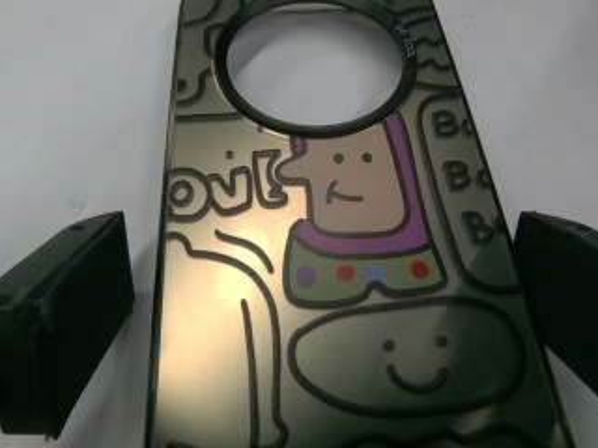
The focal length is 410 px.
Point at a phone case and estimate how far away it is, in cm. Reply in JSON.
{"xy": [344, 333], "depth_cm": 8.2}
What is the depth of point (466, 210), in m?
0.093
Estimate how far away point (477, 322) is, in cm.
8.2
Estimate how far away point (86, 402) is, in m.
0.089
